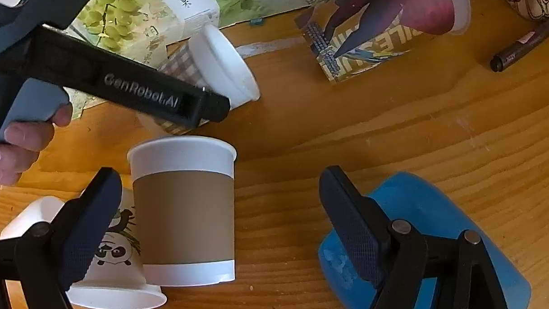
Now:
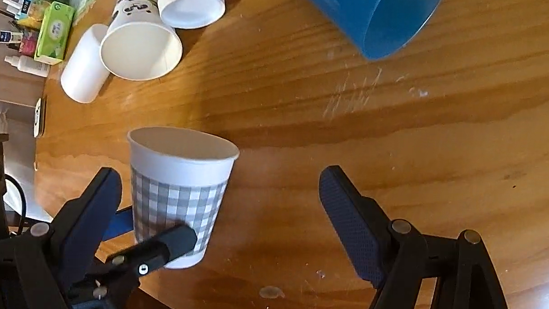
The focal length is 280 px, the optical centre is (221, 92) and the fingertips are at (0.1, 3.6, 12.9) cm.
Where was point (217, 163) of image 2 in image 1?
out of view
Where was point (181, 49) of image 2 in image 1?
[165, 302]
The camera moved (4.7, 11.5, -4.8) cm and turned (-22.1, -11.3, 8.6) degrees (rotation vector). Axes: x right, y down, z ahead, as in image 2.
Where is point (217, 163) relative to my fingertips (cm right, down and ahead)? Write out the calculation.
Match in image 1: out of view, so can't triangulate
Depth by eye ≈ 14.8 cm
Right of the camera = (x − centre x) × depth / focal length = (217 − 221) × 14.8 / 280 = -0.2 cm
Down from the camera = (y − centre y) × depth / focal length = (163 − 92) × 14.8 / 280 = 3.8 cm
Offset = (right, down, depth) − fingertips = (-0.2, 3.8, 14.8) − (0.1, 3.6, 12.9) = (-0.3, 0.2, 1.9) cm
Between the fingers? no
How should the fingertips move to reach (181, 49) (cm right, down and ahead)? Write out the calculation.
Match in image 1: (165, 302)
Lens distortion: too large to triangulate
Depth by eye ≈ 24.1 cm
Right of the camera = (x − centre x) × depth / focal length = (181 − 221) × 24.1 / 280 = -3.4 cm
Down from the camera = (y − centre y) × depth / focal length = (49 − 92) × 24.1 / 280 = -3.7 cm
Offset = (right, down, depth) − fingertips = (-3.4, -3.7, 24.1) − (0.1, 3.6, 12.9) = (-3.5, -7.3, 11.2) cm
Between the fingers? no
